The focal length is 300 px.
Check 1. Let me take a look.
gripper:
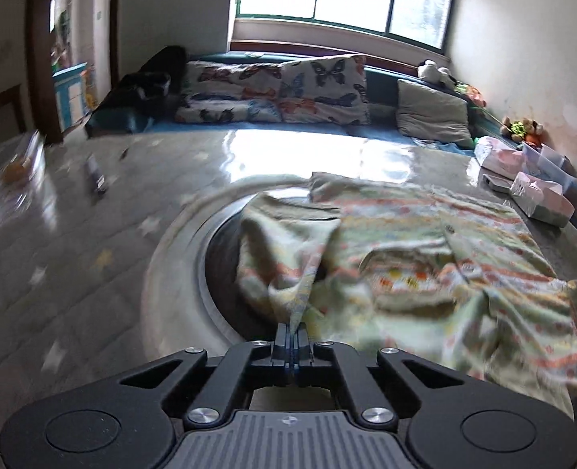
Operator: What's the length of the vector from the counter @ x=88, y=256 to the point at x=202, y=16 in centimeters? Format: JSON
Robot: {"answer_cm": 195.0}
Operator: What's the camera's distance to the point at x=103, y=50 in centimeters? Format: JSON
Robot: {"answer_cm": 286.1}
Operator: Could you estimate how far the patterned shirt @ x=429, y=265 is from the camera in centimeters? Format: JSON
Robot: {"answer_cm": 26.5}
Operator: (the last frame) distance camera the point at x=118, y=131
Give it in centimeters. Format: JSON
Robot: {"answer_cm": 109.6}
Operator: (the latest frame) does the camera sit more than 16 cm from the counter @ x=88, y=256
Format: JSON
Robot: {"answer": true}
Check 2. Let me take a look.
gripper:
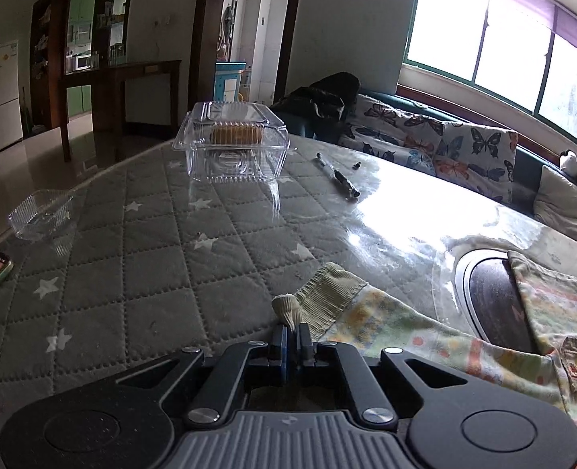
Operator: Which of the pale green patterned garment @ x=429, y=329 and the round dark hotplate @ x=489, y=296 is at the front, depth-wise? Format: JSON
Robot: {"answer": "pale green patterned garment"}
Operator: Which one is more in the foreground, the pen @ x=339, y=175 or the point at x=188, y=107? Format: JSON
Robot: {"answer": "pen @ x=339, y=175"}
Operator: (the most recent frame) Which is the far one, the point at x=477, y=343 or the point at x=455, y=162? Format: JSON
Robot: {"answer": "point at x=455, y=162"}
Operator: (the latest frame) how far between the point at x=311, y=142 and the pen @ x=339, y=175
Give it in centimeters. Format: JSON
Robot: {"answer_cm": 17.3}
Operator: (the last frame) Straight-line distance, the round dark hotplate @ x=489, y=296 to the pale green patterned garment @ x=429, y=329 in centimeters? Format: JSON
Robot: {"answer_cm": 11.3}
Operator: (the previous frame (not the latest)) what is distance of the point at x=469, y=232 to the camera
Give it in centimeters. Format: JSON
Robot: {"answer_cm": 32.2}
